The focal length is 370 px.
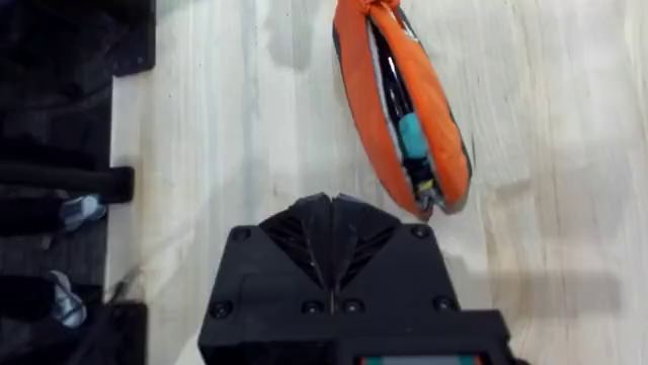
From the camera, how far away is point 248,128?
1.425 ft

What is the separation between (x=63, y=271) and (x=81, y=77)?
0.89 metres

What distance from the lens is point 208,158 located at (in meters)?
0.45

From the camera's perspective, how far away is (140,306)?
1.441 feet

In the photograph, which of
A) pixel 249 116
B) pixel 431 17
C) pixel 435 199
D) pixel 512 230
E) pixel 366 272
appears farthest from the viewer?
pixel 249 116

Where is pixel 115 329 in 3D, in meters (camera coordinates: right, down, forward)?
(-0.247, 0.177, 0.429)

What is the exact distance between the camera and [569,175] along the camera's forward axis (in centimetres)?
32.9

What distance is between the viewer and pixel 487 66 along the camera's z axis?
1.191ft

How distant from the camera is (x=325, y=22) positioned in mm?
422

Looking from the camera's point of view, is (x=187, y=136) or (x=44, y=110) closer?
(x=187, y=136)

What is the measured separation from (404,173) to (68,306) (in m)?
1.72

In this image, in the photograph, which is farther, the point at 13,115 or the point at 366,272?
the point at 13,115

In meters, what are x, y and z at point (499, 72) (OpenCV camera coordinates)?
(0.166, -0.101, 0.359)

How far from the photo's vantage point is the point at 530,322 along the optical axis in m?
0.32

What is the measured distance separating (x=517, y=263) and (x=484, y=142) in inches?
4.50

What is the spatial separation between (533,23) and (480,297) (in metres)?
0.26

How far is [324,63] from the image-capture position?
416mm

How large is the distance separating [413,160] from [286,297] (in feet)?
0.64

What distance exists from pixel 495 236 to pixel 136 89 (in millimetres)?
469

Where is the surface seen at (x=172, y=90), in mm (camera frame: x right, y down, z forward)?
(-200, -110, 474)

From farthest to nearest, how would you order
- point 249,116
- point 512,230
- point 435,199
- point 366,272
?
point 249,116
point 512,230
point 435,199
point 366,272

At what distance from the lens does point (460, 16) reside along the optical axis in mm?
377

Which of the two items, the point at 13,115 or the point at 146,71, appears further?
the point at 13,115
